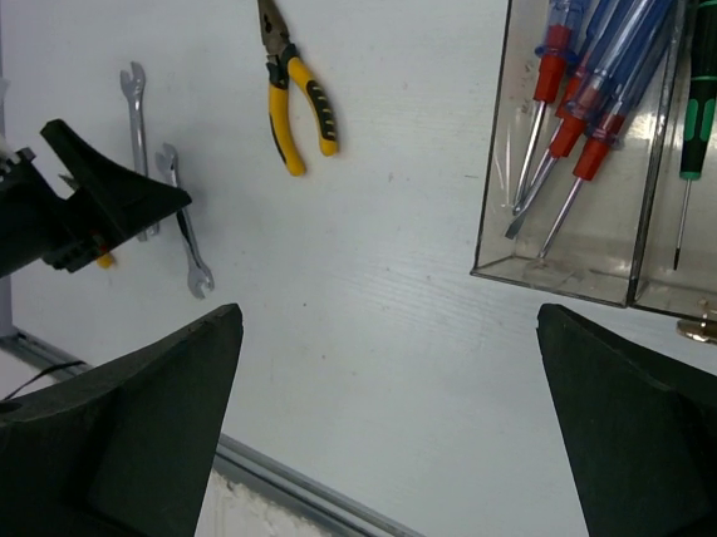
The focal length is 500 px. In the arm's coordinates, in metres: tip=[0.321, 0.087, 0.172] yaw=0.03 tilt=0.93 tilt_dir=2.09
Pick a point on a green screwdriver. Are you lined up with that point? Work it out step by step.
Green screwdriver: at (716, 10)
Where the gripper would land if lowered vertically: (533, 267)
Offset right in the image ≈ 0.084 m
Offset up in the image ≈ 0.128 m
Image right, in the arm's axes = (cos(yaw), sin(yaw)) = (cos(0.03), sin(0.03)) = (1.000, 0.030)
Image up, in the arm's axes = (-sin(yaw), cos(yaw)) = (-0.030, 1.000)
Move = offset right × image right + offset up × image up = 0.084 × (1.000, 0.030) + 0.128 × (-0.030, 1.000) = (0.080, 0.131) m
Target = tip + move = (0.321, 0.087) + (0.080, 0.131) = (0.401, 0.218) m
Length of the move = √(0.080² + 0.131²) = 0.153 m
Lined up (within 0.02 m)? 0.153 ≥ 0.02, so no
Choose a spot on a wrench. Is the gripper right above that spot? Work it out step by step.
Wrench: at (200, 276)
Where the gripper would land if lowered vertically: (533, 267)
Offset right in the image ≈ -0.332 m
Offset up in the image ≈ -0.029 m
Image right, in the arm's axes = (cos(yaw), sin(yaw)) = (cos(0.03), sin(0.03)) = (1.000, 0.030)
Image up, in the arm's axes = (-sin(yaw), cos(yaw)) = (-0.030, 1.000)
Move = offset right × image right + offset up × image up = -0.332 × (1.000, 0.030) + (-0.029) × (-0.030, 1.000) = (-0.331, -0.039) m
Target = tip + move = (0.321, 0.087) + (-0.331, -0.039) = (-0.010, 0.048) m
Length of the move = √((-0.331)² + (-0.039)²) = 0.333 m
Lined up (within 0.02 m)? 0.333 ≥ 0.02, so no
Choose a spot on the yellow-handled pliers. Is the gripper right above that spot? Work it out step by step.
Yellow-handled pliers: at (283, 65)
Where the gripper would land if lowered vertically: (533, 267)
Offset right in the image ≈ -0.204 m
Offset up in the image ≈ 0.147 m
Image right, in the arm's axes = (cos(yaw), sin(yaw)) = (cos(0.03), sin(0.03)) = (1.000, 0.030)
Image up, in the arm's axes = (-sin(yaw), cos(yaw)) = (-0.030, 1.000)
Move = offset right × image right + offset up × image up = -0.204 × (1.000, 0.030) + 0.147 × (-0.030, 1.000) = (-0.208, 0.141) m
Target = tip + move = (0.321, 0.087) + (-0.208, 0.141) = (0.113, 0.228) m
Length of the move = √((-0.208)² + 0.141²) = 0.251 m
Lined up (within 0.02 m)? 0.251 ≥ 0.02, so no
